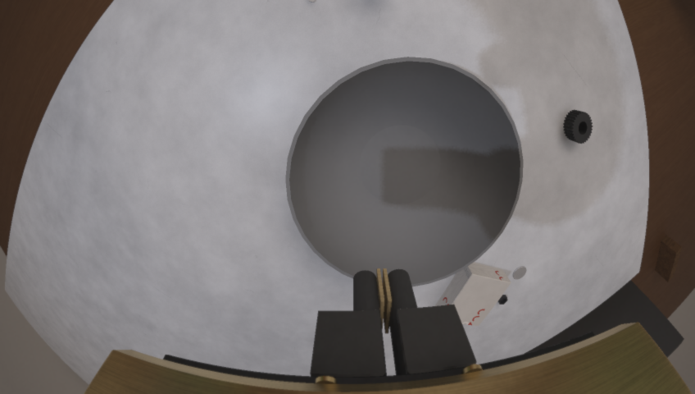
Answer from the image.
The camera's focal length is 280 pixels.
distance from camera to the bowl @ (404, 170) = 26.2 centimeters
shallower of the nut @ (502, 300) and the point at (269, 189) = The point at (269, 189)
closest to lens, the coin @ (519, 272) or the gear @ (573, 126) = The gear
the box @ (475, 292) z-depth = 29.2 centimeters
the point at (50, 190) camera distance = 28.0 centimeters
